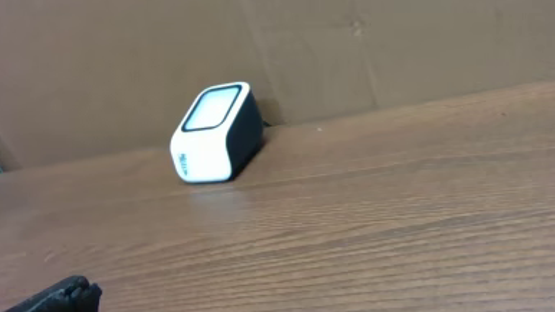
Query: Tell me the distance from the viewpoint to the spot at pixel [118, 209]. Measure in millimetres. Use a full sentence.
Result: In this image, the depth of the spot at pixel [118, 209] is roughly 648 mm.
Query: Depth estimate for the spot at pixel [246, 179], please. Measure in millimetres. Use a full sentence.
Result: Looking through the camera, the spot at pixel [246, 179] is about 591 mm away.
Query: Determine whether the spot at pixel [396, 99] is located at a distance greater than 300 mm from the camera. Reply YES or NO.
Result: YES
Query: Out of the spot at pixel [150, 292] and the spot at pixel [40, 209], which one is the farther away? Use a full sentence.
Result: Checking the spot at pixel [150, 292] against the spot at pixel [40, 209], the farther from the camera turns out to be the spot at pixel [40, 209].
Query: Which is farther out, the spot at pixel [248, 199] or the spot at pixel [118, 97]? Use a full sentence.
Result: Between the spot at pixel [248, 199] and the spot at pixel [118, 97], the greater distance from the camera belongs to the spot at pixel [118, 97].
